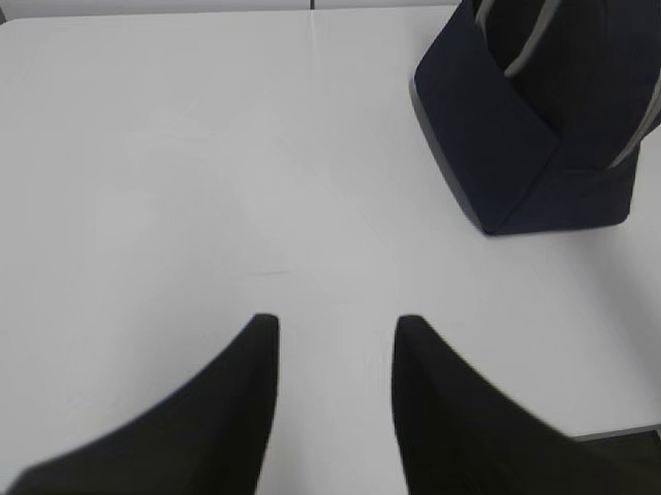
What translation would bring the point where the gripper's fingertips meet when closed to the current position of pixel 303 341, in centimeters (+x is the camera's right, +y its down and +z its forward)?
(-2.2, 5.1, 25.5)

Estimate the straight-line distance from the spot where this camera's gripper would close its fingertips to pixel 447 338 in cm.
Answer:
27.8

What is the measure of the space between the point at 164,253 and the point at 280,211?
0.10m

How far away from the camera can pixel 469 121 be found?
461mm

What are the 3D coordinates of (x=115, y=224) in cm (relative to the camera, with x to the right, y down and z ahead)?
(-18.6, -0.6, 44.1)

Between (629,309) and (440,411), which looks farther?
(629,309)

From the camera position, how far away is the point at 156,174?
18.92 inches

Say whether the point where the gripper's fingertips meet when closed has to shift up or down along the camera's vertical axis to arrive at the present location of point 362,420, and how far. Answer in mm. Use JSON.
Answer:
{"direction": "down", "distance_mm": 95}

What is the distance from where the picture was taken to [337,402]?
347 mm

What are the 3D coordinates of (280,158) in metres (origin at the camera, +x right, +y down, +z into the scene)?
(-0.049, -0.072, 0.501)

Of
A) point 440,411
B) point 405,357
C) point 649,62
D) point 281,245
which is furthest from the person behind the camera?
point 281,245

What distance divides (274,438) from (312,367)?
54 mm

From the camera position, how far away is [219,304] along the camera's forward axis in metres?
0.39

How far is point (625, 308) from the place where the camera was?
399mm

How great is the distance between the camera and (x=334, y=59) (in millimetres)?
614

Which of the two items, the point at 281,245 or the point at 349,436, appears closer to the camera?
the point at 349,436

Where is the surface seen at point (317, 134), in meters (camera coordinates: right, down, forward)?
(-0.013, -0.100, 0.525)

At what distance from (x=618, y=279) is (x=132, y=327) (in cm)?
38.3

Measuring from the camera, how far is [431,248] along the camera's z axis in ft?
1.43

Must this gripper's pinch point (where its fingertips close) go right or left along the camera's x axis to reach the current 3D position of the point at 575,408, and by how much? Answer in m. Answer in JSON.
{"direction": "right", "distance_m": 0.164}

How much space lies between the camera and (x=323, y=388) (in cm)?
35.4

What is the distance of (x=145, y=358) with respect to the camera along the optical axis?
364 mm

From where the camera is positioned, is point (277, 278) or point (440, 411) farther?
point (277, 278)

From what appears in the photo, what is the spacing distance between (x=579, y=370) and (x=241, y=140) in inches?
14.27

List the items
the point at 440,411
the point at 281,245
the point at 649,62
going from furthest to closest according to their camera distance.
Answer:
the point at 281,245
the point at 649,62
the point at 440,411

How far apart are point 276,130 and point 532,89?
0.25 m

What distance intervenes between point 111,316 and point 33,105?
0.957ft
